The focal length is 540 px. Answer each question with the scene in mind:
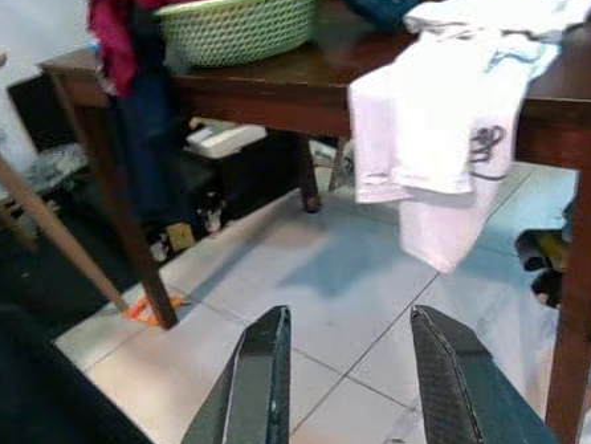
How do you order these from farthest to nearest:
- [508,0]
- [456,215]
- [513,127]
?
[508,0] → [456,215] → [513,127]

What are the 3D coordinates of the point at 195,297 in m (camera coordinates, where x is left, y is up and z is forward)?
(0.297, -0.226, 1.582)

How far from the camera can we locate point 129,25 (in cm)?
78.7

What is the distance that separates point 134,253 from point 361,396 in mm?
629

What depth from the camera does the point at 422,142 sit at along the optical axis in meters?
0.583

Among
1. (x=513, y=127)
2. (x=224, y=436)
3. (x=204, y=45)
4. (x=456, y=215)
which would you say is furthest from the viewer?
(x=204, y=45)

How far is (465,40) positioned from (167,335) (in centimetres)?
112.9

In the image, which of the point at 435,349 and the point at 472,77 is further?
the point at 472,77

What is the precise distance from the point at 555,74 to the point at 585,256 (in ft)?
0.642

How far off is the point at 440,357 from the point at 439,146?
508 mm

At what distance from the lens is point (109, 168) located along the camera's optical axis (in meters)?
1.170

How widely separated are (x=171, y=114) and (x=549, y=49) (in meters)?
0.561

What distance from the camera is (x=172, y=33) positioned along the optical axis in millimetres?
808

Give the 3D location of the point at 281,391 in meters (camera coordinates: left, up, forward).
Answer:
(0.002, -0.026, 0.082)

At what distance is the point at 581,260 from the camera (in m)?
0.583

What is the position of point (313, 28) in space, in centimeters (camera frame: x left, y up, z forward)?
(-2.6, 29.1, 83.4)

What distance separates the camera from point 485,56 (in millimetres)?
579

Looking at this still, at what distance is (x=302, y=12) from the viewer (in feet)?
2.588

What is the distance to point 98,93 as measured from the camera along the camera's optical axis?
97.7 cm

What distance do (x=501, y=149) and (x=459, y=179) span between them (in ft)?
0.177

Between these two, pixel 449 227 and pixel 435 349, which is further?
pixel 449 227

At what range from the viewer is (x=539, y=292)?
0.763 meters

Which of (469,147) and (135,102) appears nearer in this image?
(469,147)
